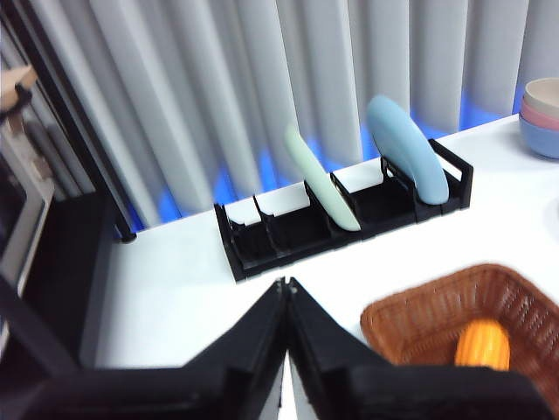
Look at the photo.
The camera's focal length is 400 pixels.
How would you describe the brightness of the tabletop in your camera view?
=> Very bright, nearly washed out
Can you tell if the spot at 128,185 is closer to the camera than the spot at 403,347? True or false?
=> false
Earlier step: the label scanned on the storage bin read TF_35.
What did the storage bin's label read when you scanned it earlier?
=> TF_35
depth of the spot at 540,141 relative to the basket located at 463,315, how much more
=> about 23.9 cm
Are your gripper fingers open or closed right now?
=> Closed, with the tips together
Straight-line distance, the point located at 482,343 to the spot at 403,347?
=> about 9.6 cm
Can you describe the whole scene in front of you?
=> A white table stands in front of a pale, pleated curtain with blue light showing along its lower edge. On the table are a black rack holding a pale green plate and a blue plate, a brown basket with an orange object in it, and some stacked bowls at the right edge. Black gripper fingers reach in from the bottom.
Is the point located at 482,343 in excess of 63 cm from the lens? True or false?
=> false
